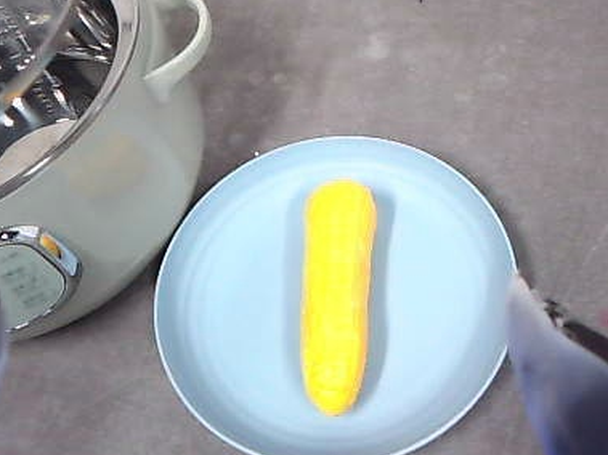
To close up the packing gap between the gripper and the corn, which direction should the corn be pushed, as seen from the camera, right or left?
Left.
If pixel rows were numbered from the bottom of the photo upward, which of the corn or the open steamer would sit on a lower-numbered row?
The corn.
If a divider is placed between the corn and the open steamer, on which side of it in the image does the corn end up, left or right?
Right.
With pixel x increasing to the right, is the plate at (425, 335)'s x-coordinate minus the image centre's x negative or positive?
Positive.
